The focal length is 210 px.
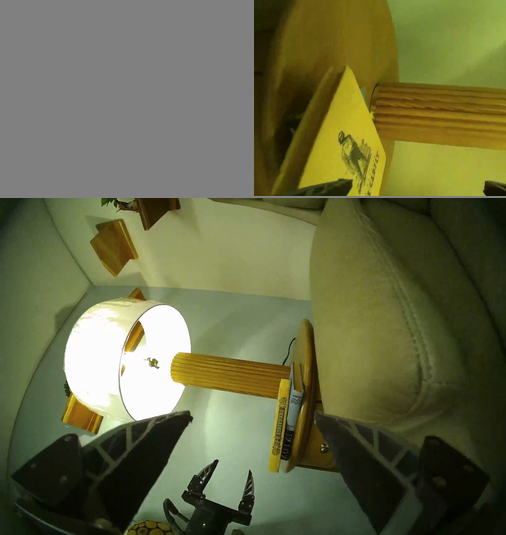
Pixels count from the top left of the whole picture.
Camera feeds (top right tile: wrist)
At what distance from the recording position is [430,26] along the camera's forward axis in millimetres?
683

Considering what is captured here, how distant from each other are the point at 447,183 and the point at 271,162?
108.7 cm

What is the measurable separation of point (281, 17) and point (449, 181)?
1.13 meters

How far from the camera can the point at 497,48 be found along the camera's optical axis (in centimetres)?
70.4

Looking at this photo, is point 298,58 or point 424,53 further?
point 424,53

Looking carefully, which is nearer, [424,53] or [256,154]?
[256,154]

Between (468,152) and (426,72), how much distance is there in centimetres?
54.2

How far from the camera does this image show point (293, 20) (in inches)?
7.97

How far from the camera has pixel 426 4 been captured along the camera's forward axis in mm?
603

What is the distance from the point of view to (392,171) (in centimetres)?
117.7

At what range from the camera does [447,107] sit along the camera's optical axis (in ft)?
1.16

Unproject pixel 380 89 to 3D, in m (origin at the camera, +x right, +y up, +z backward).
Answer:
(0.001, 0.017, -0.414)

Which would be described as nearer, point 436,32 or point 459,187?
point 436,32

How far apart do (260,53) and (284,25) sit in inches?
2.11

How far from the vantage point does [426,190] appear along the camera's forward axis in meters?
1.09

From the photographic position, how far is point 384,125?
0.40m

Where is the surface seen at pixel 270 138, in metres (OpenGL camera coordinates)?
(-0.094, -0.033, -0.182)
